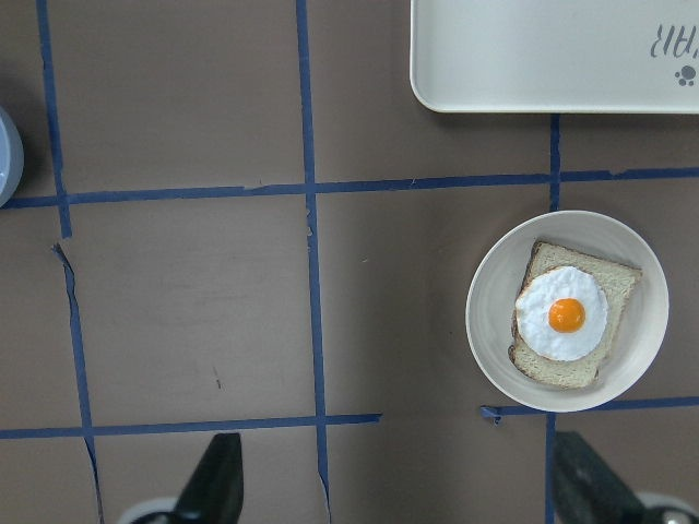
Input: How far must I translate sideways so my jaws align with the plate at (486,318)? Use cm. Use a full sentence.
Output: The lateral offset of the plate at (486,318) from the gripper fingertips is 12.2 cm right.
Input: Tell me the along-axis distance from the gripper's tips to the plate at (486,318). Use cm. Use a full sentence.
Output: The remaining forward travel before the fingers are even with the plate at (486,318) is 34.5 cm.
